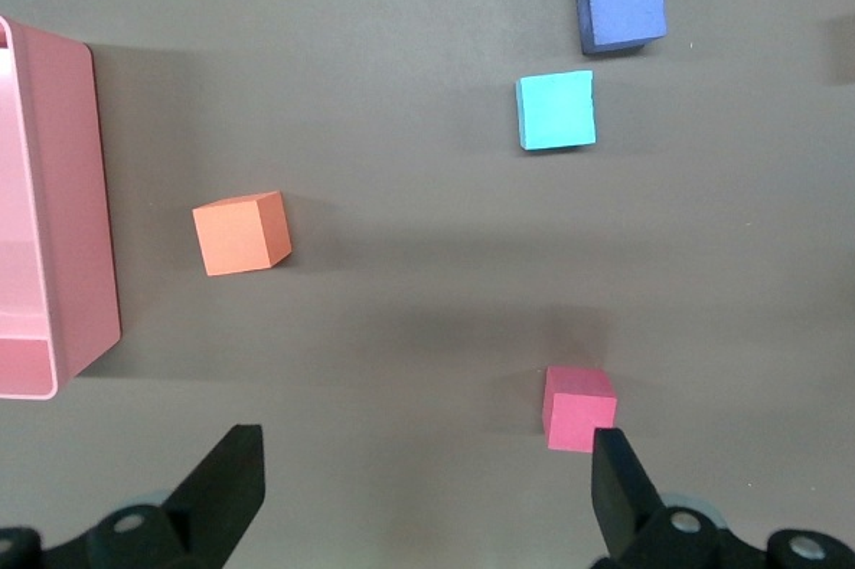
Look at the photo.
How should the TCP move vertically in its camera image, up or down, to point straight at the blue block at pixel (x=555, y=101)?
In the picture, up.
Does the blue block at pixel (x=555, y=101) appear on the right-hand side relative to the gripper? Yes or no?
yes
What forward advance puts the fingertips level with the blue block at pixel (x=555, y=101)? No need to be exact.
I'd say 12 inches.
